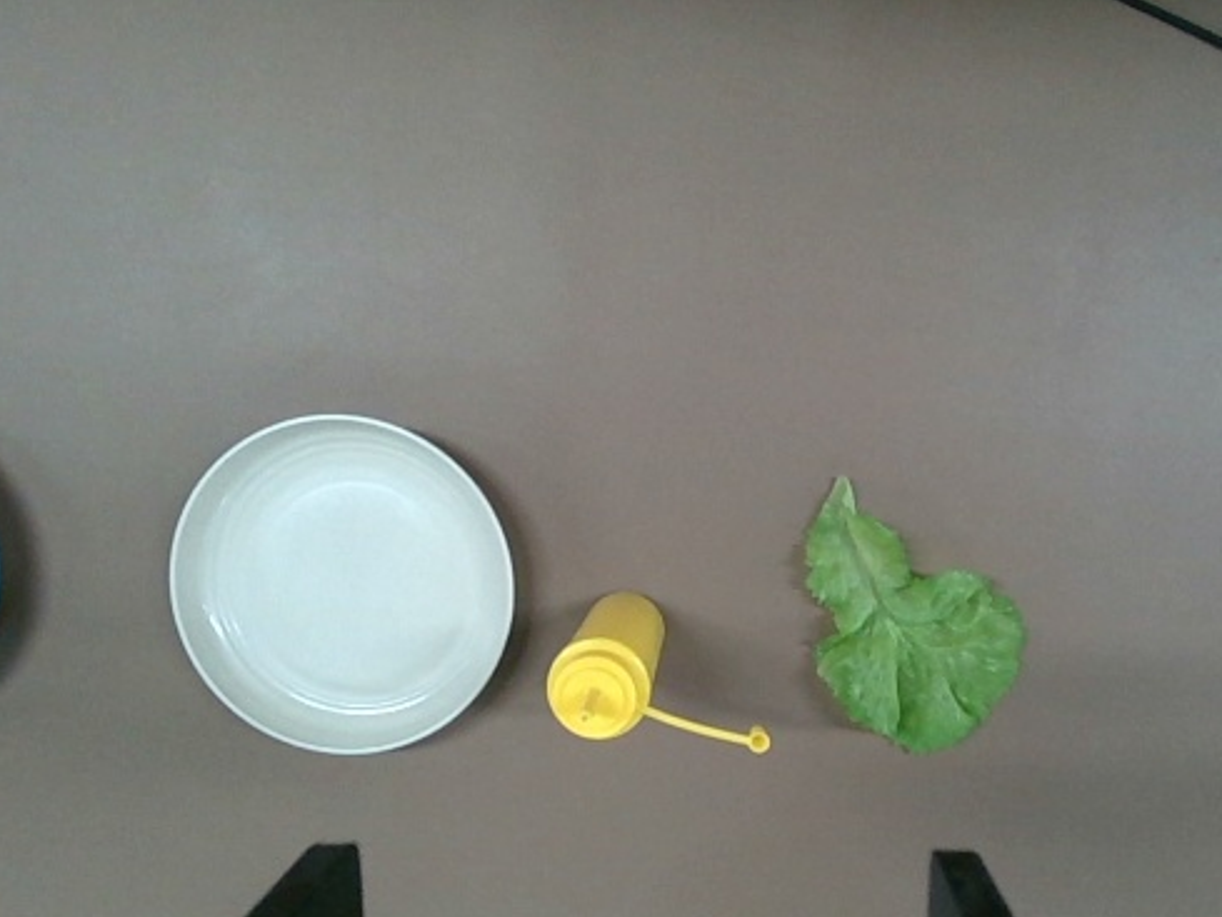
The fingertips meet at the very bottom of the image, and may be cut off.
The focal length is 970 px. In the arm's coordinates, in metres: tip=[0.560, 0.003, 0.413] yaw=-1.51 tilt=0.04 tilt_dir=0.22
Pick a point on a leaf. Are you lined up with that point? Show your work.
Leaf: pixel (918, 630)
Spot straight below the gripper: (698, 566)
Gap right in the image: about 0.128 m
Gap up in the image: about -0.038 m
Image right, in the arm's axes = (cos(yaw), sin(yaw)) = (cos(-1.51), sin(-1.51)) = (0.061, -0.998)
Image up, in the arm's axes = (-sin(yaw), cos(yaw)) = (0.998, 0.061)
Move = gap right * image right + gap up * image up = 0.128 * (0.061, -0.998) + (-0.038) * (0.998, 0.061) = (-0.030, -0.130) m
New position = tip + move = (0.560, 0.003) + (-0.030, -0.130) = (0.530, -0.127) m
Length of the move = sqrt((-0.030)^2 + (-0.130)^2) = 0.133 m
Lined up (within 0.02 m)? 0.133 >= 0.02, so no
